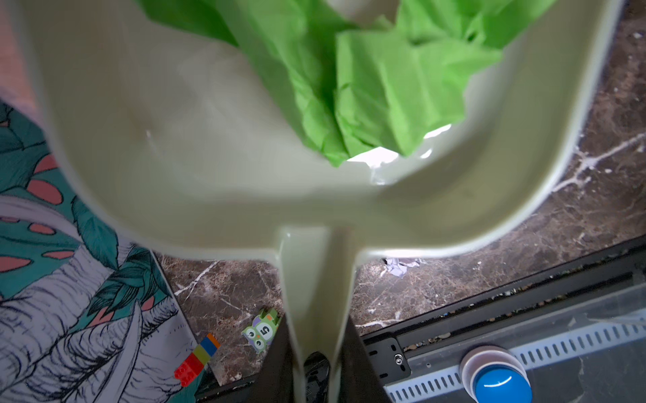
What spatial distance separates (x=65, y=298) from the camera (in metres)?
0.347

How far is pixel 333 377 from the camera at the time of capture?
0.240ft

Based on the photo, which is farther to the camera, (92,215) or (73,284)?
(92,215)

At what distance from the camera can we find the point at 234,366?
438 mm

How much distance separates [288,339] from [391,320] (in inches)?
14.01

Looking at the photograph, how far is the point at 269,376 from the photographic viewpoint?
6.5 centimetres

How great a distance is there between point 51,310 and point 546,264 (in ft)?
2.365

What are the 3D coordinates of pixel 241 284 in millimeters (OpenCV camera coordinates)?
(-139, 154, 417)

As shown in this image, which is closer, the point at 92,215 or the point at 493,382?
the point at 493,382

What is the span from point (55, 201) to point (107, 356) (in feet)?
0.844

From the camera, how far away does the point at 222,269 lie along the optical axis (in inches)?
16.54

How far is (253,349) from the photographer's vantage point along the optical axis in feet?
1.398

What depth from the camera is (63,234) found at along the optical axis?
14.79 inches

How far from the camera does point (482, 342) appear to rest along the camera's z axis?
351 millimetres

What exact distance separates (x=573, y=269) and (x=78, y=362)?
28.73 inches

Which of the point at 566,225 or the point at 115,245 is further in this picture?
the point at 115,245

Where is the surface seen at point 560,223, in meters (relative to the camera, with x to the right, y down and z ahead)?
(0.344, 0.038, 0.319)

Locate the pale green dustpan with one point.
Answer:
[175,139]
